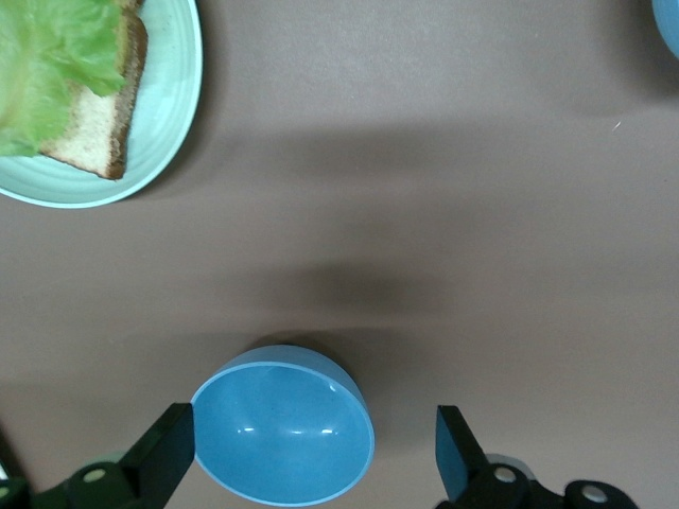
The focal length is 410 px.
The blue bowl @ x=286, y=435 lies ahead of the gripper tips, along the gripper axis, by 0.17m.
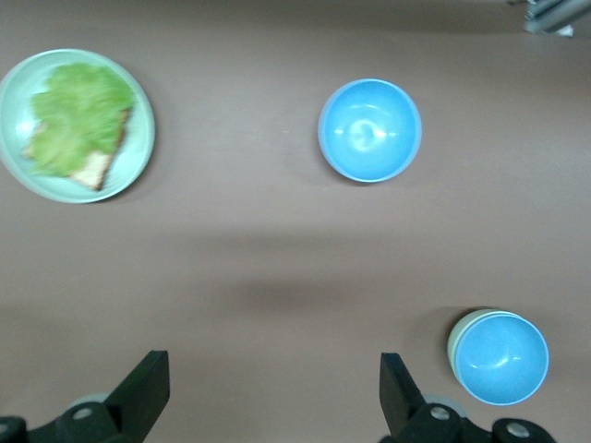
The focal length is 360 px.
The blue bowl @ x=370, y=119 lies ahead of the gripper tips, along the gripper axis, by 0.36m.
